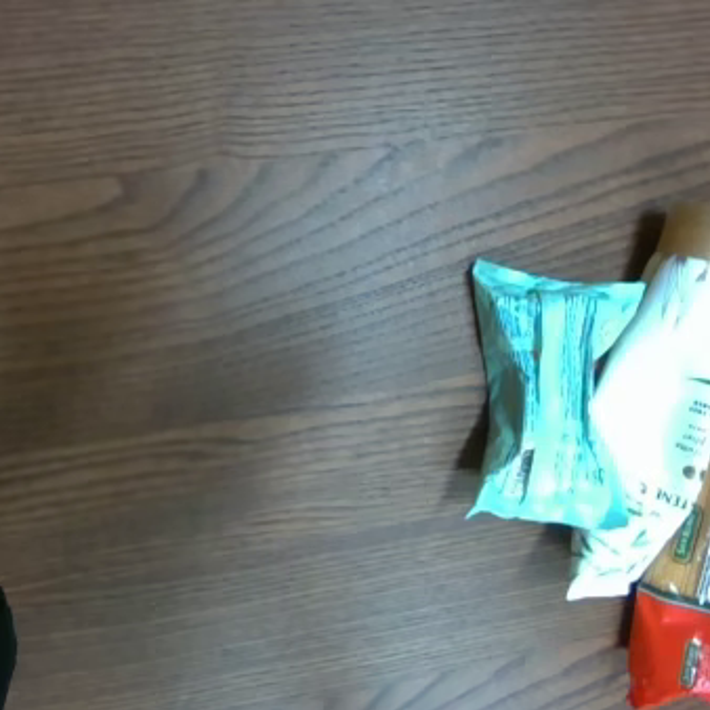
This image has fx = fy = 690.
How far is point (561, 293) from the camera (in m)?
0.33
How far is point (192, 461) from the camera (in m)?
0.34
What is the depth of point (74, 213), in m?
0.32
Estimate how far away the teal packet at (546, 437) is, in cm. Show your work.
Physical size ≈ 12.0 cm
Endpoints: (540, 522), (558, 281)
Size in pixels = √((558 − 540)² + (522 − 281)²) = 242 px
Distance from the camera = focal length × physical size ÷ size in pixels = 690 × 12.0 ÷ 242 = 34.2 cm
